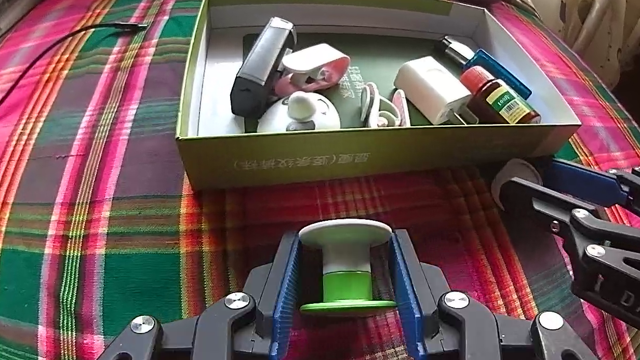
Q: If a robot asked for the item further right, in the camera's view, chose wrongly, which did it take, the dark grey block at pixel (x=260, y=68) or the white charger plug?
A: the dark grey block
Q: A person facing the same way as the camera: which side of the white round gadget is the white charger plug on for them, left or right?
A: right
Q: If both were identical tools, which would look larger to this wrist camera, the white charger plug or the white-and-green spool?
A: the white-and-green spool
